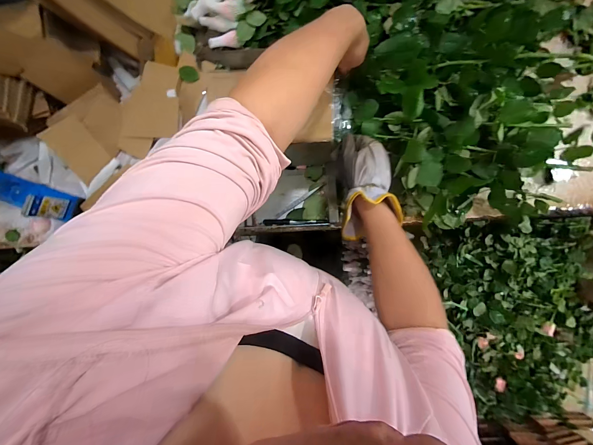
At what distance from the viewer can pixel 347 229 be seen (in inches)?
17.67

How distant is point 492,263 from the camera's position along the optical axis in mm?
993

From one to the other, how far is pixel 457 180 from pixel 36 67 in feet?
2.838

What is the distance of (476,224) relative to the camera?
1.039 meters

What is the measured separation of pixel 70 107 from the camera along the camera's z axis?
601 millimetres

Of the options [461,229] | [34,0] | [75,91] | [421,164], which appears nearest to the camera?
[421,164]

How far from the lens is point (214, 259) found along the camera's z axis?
19.5 centimetres

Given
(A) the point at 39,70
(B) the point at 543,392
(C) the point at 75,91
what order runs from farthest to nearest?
(B) the point at 543,392
(C) the point at 75,91
(A) the point at 39,70

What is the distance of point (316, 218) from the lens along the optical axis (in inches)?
23.52

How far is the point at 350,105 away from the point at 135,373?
1.520ft

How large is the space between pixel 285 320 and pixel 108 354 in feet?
0.458

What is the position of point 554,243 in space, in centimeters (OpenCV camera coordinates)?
(97.1, 7.8, 101.2)

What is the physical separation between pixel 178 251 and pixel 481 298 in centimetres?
117.5

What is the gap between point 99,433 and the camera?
11.8cm

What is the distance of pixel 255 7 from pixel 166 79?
0.816ft

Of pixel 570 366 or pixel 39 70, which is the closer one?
pixel 39 70

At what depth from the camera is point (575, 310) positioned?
1.288 meters

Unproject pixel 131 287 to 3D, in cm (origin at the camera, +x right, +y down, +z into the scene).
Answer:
(-8.8, 3.5, 14.3)

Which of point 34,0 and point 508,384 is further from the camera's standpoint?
point 508,384

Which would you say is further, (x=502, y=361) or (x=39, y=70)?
(x=502, y=361)

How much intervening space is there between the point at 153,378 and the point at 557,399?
6.547 ft

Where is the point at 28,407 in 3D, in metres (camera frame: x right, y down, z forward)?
(-0.110, 0.076, 0.111)

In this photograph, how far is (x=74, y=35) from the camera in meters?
0.559
